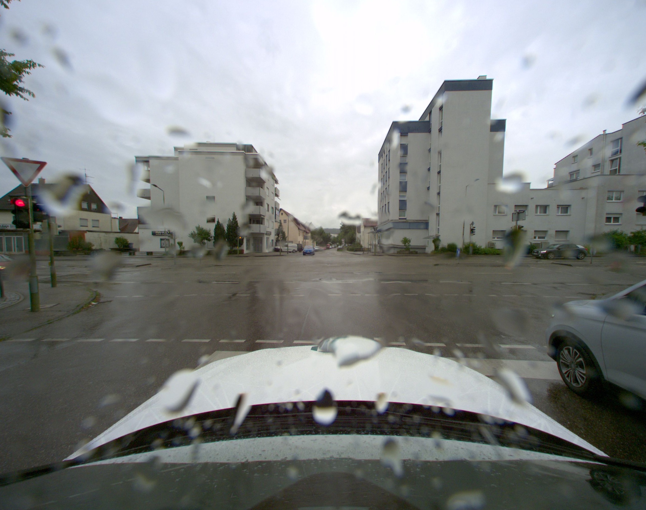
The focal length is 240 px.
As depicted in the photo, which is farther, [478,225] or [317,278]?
[478,225]

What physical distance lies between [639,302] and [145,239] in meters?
44.3

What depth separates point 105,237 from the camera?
38234 millimetres

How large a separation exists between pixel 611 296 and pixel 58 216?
173 ft

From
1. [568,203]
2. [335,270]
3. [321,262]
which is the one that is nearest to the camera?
[335,270]

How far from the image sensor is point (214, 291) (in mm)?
10278

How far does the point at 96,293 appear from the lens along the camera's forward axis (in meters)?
9.67

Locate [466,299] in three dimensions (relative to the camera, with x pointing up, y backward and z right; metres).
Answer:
(-1.49, -7.98, 4.58)

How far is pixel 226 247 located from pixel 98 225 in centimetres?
2397

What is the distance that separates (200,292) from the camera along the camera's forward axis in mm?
9880

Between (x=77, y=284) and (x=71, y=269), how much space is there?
1050 centimetres

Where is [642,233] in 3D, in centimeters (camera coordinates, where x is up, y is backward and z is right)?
(229, -2778, 3616)

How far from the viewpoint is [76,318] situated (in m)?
6.40

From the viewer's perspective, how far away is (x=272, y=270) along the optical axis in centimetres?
1720

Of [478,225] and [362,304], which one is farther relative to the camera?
[478,225]

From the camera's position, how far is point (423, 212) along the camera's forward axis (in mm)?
36653

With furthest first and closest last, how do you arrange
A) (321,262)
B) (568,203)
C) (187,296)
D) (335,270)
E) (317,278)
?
(568,203)
(321,262)
(335,270)
(317,278)
(187,296)

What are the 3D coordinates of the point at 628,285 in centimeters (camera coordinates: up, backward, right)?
(-30, -224, 279)

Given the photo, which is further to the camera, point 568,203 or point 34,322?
point 568,203

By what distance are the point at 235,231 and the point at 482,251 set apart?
31.7 metres

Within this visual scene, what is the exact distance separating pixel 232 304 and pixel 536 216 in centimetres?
3874

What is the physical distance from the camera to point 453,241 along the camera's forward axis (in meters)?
31.5

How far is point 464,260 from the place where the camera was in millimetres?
22896
